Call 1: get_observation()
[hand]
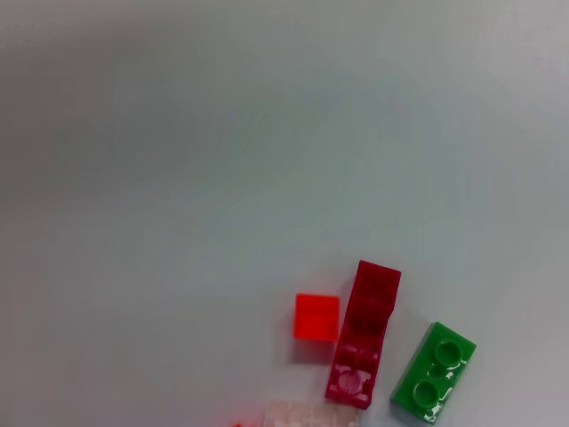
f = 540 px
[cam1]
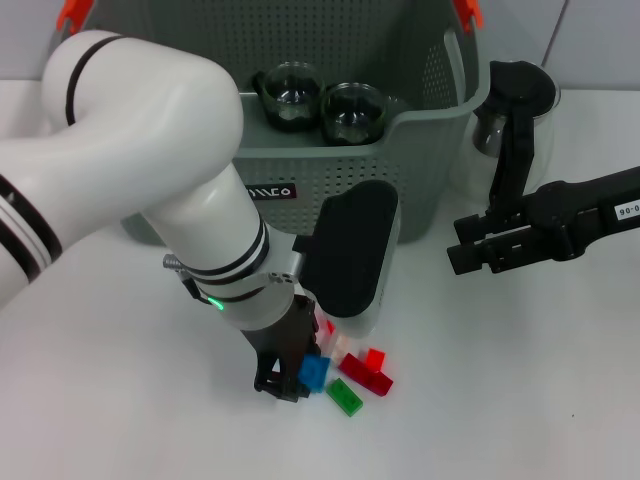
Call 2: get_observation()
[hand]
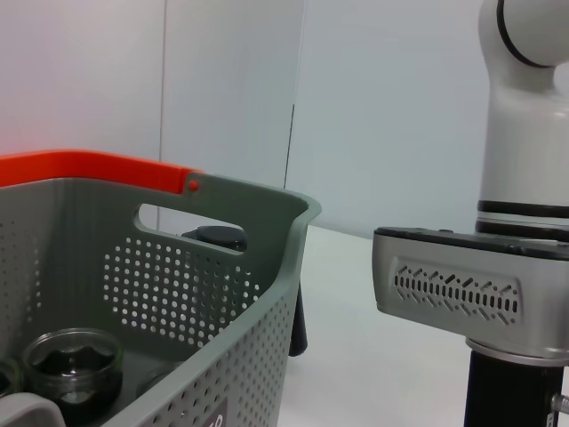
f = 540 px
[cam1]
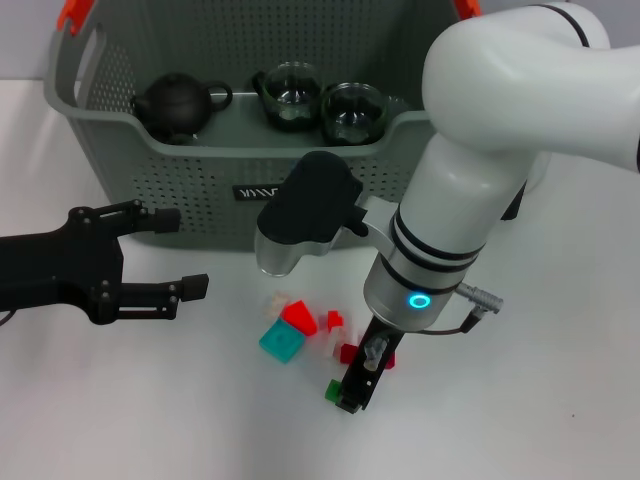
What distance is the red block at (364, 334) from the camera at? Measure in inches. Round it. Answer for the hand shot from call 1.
8 inches or so.
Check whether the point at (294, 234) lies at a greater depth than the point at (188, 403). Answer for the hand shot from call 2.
yes
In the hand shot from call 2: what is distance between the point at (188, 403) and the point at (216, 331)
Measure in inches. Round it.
Straight line: 9 inches.
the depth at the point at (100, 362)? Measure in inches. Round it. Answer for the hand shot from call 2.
The point at (100, 362) sits about 18 inches away.
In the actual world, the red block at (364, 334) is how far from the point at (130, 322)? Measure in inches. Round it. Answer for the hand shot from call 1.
Around 3 inches.
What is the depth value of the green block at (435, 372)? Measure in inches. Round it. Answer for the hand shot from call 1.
It's roughly 7 inches from the lens.
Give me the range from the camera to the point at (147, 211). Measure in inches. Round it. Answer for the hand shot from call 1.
Close to 8 inches.
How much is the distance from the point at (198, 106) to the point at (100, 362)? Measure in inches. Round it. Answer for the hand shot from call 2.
About 14 inches, straight-line.
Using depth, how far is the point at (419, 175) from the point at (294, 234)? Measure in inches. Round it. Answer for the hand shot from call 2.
Best guess: 23 inches.
